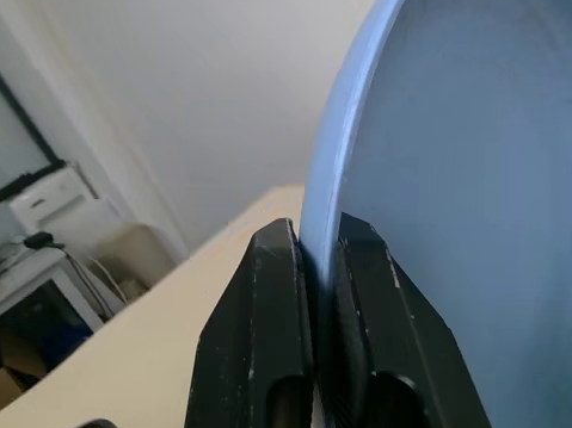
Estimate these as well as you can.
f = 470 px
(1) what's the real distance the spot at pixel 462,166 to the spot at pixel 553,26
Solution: 5.9 cm
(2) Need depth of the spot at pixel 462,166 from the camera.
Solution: 14.4 cm
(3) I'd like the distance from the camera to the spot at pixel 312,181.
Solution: 8.2 cm
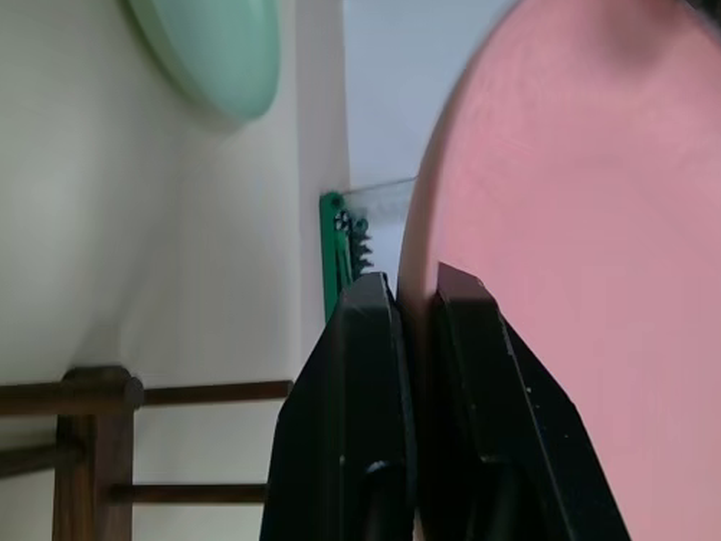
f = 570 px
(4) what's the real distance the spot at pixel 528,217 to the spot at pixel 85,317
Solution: 19.6 cm
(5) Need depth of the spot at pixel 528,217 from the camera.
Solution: 13.9 cm
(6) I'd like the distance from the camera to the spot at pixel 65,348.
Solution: 23.3 cm
